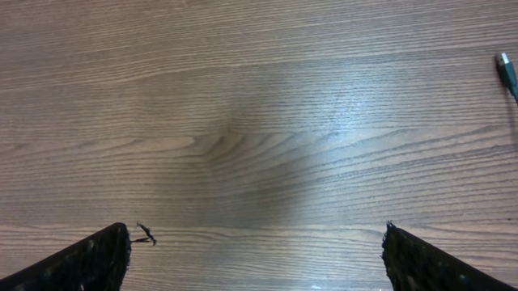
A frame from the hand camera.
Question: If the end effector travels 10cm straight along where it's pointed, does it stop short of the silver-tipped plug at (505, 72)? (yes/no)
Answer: yes

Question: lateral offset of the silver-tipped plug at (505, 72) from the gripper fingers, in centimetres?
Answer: right by 28.6cm

